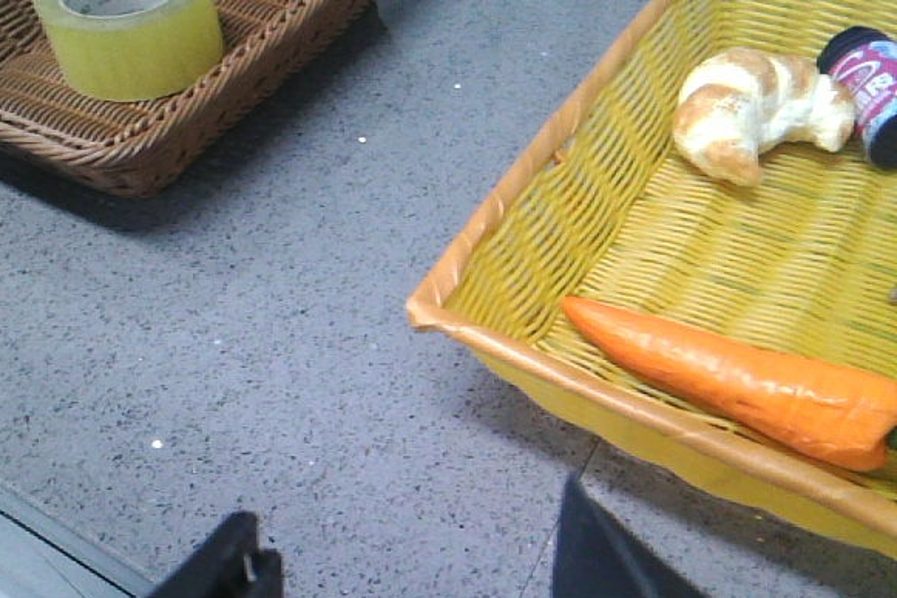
The gripper needs to line up with the carrot at (735, 376); what side-to-side move does that take?
A) left by 133 millimeters B) right by 133 millimeters
Answer: B
What's the remaining forward stroke to the carrot at (735, 376)?
A) 191 millimeters B) 105 millimeters
Answer: A
Before grasping, in my camera's picture, do I need to go up or down to point straight at the croissant at (751, 101)?
A) down B) up
Answer: B
how far the dark can at (874, 85) from gripper fingers
A) 442 millimeters B) 290 millimeters C) 674 millimeters
Answer: A
